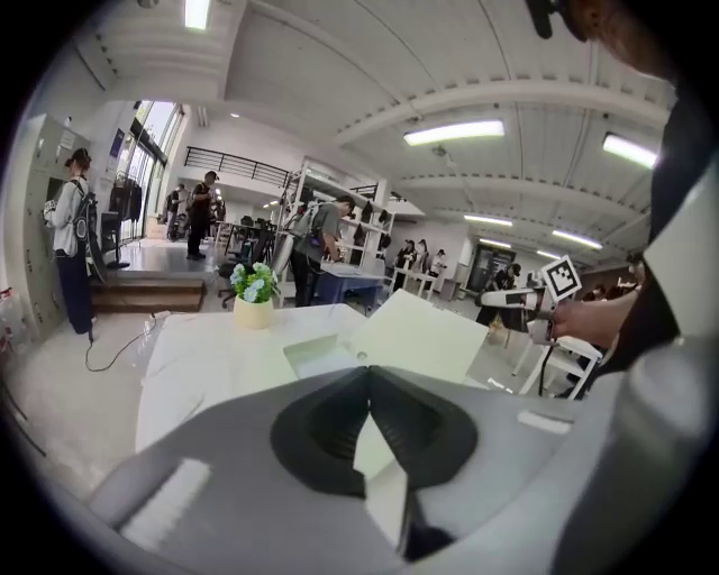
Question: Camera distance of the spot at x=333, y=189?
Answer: roughly 247 cm

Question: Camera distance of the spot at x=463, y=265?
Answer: roughly 490 cm

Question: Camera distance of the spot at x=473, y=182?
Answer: roughly 262 cm

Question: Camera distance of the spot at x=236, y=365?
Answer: roughly 29 cm

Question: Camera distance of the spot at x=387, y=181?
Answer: roughly 357 cm

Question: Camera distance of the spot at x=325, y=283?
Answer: roughly 209 cm

